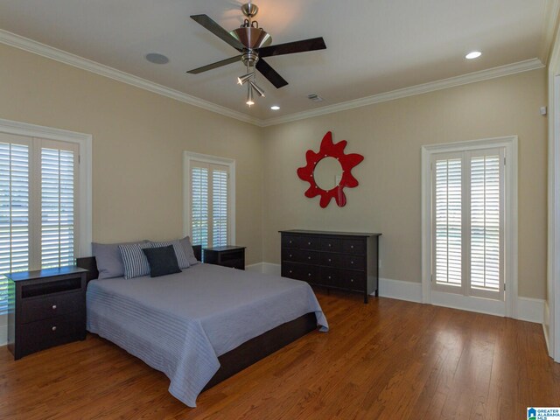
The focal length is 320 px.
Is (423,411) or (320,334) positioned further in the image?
(320,334)

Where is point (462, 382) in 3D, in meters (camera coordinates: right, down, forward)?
(1.42, 1.35, 2.46)

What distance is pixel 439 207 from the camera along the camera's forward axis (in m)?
4.34

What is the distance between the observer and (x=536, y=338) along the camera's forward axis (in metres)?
3.24

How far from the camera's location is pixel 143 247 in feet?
12.8

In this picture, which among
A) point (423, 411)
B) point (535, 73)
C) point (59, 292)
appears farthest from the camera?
point (535, 73)

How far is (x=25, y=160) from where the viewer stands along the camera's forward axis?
3307 millimetres

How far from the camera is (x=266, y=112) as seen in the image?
5.66 meters

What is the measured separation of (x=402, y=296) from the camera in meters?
4.63

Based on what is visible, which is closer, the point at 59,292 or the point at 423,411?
the point at 423,411

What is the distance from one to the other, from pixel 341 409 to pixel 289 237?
319 centimetres

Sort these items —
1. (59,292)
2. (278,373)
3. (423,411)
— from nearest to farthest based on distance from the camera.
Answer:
(423,411), (278,373), (59,292)

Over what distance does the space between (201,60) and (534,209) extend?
13.9 feet

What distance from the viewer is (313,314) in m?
3.49

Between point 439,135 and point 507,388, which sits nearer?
point 507,388

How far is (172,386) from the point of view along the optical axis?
2.17 meters

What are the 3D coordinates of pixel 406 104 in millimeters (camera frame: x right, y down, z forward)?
(1844, -1538, 4609)

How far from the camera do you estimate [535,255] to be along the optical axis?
3691 mm

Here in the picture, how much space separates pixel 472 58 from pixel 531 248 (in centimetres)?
232

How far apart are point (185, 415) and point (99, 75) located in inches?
150

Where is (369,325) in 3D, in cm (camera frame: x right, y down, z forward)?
(104, 134, 367)

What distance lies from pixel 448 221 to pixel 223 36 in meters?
3.61

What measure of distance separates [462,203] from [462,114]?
117 centimetres
